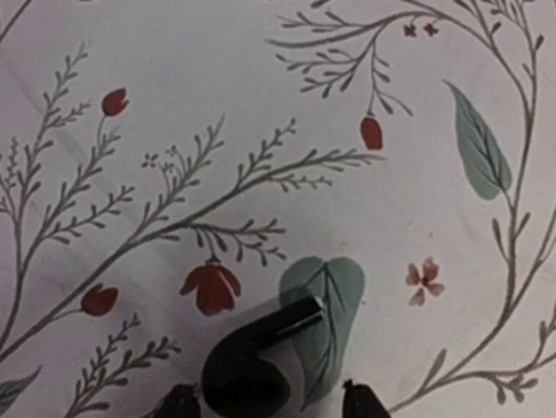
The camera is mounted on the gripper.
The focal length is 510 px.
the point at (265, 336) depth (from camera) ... 10.8 cm
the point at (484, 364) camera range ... 11.8 cm
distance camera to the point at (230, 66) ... 11.8 cm
